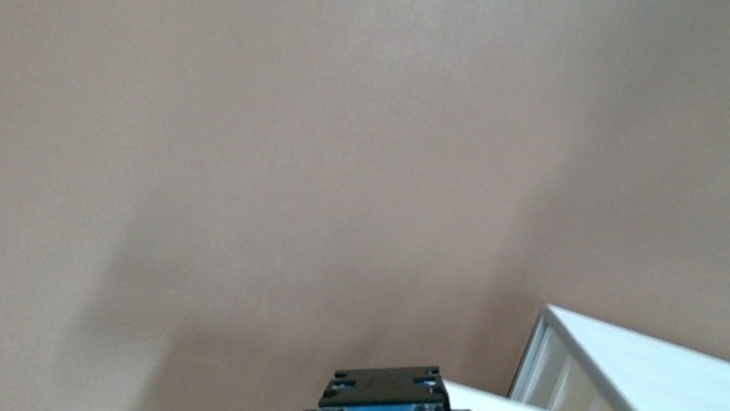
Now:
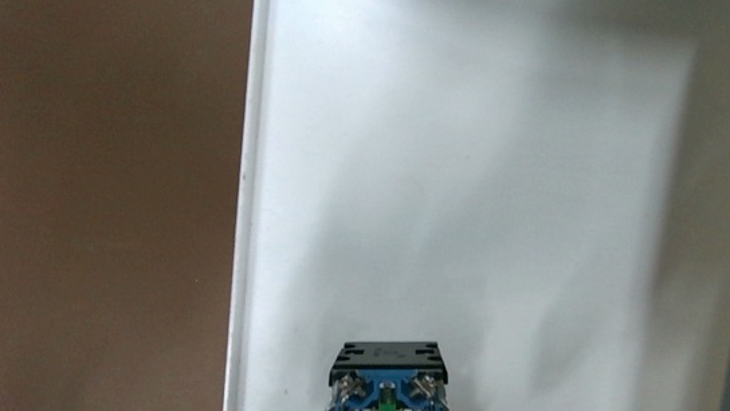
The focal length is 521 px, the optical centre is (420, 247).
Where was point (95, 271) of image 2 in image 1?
[186, 378]
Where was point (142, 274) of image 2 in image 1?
[222, 386]
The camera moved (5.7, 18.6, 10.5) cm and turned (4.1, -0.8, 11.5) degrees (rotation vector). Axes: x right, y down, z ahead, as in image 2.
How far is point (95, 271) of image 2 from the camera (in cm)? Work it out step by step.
Same point in image 1: (186, 378)
Lens distortion: small
Corrected for the turn = (186, 378) rotated by (-4.1, 0.8, -11.5) degrees = (224, 462)
Parallax in y = 462 − 271 = 191 px
Pixels from centre = 462 − 247 = 215 px
Depth = (focal length × move down − pixels from centre × move ahead) / parallax = (521 × 18.6 − 215 × 10.5) / 191 = (9690.6 − 2257.5) / 191 = 7433.1 / 191 = 38.9 cm
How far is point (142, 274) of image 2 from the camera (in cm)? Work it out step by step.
Same point in image 1: (222, 386)
Lens distortion: small
Corrected for the turn = (222, 386) rotated by (-4.1, 0.8, -11.5) degrees = (261, 463)
Parallax in y = 463 − 274 = 189 px
Pixels from centre = 463 − 247 = 216 px
Depth = (focal length × move down − pixels from centre × move ahead) / parallax = (521 × 18.6 − 216 × 10.5) / 189 = (9690.6 − 2268) / 189 = 7422.6 / 189 = 39.3 cm
